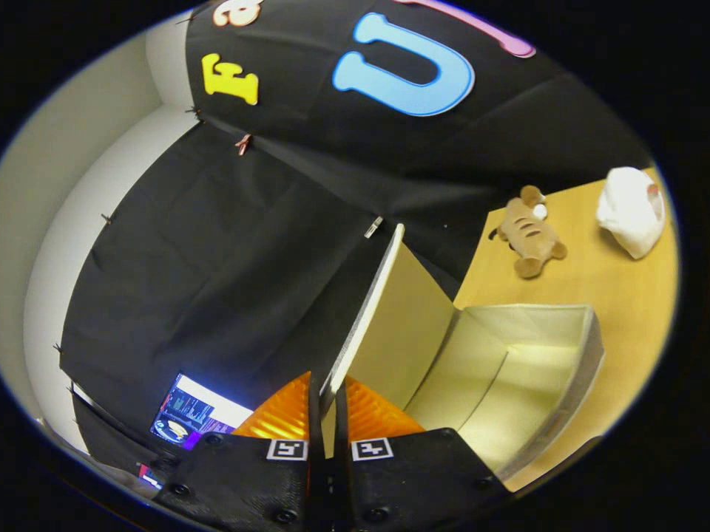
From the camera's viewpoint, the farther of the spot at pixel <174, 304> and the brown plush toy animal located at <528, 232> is the spot at pixel <174, 304>.
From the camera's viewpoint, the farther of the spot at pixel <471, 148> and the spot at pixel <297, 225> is the spot at pixel <297, 225>.
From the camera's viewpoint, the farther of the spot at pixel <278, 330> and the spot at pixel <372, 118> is the spot at pixel <278, 330>.
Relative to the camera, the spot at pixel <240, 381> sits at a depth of 788 mm.
